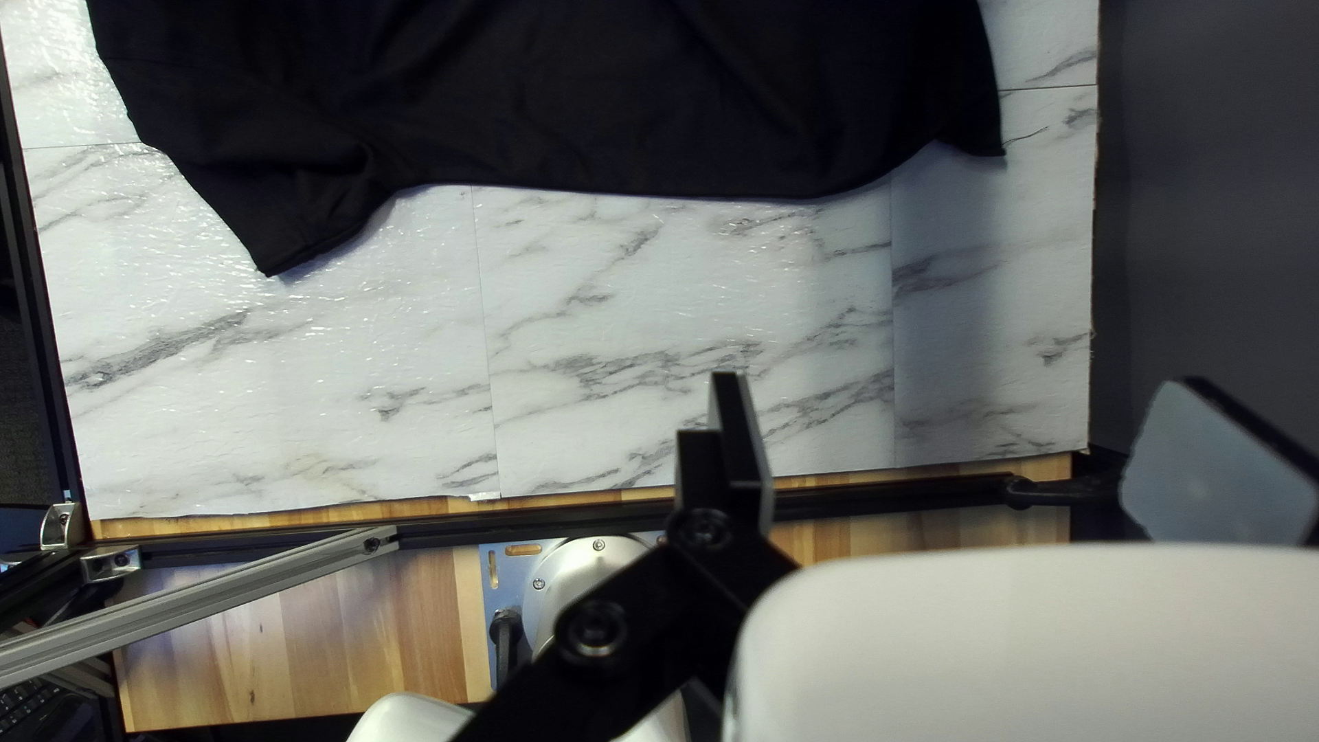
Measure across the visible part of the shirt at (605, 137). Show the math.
Real span ≈ 60.4 cm
Edges: (140, 137), (999, 137)
Span in pixels = 999 - 140 = 859 px
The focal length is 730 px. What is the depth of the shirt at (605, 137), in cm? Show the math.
Distance = focal length · real span / span in pixels = 730 · 60.4 / 859 = 51.3 cm
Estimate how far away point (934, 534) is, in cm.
58.3
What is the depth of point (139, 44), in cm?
48.7
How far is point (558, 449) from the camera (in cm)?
55.5
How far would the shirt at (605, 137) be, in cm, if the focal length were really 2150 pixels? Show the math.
Distance = focal length · real span / span in pixels = 2150 · 60.4 / 859 = 151.2 cm
